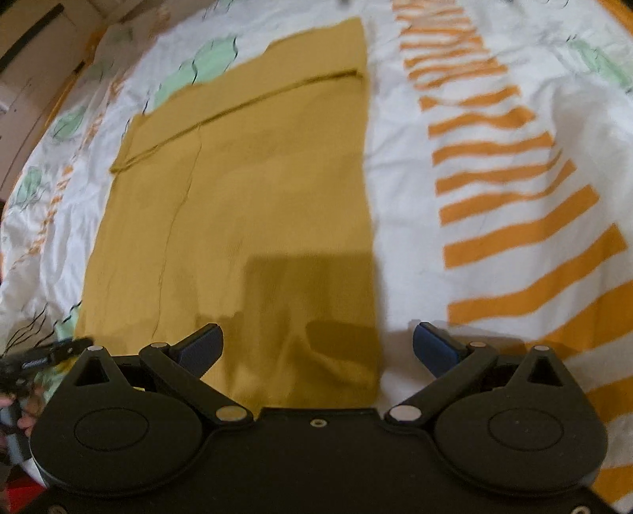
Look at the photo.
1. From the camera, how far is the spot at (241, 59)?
38.5 centimeters
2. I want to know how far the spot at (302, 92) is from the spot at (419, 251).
21.5 centimeters
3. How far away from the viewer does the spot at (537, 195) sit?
14.7 centimeters
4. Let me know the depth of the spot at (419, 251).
17.5 centimeters
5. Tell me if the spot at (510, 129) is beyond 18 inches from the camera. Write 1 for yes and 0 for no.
0
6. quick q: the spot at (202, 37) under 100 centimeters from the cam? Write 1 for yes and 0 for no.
1
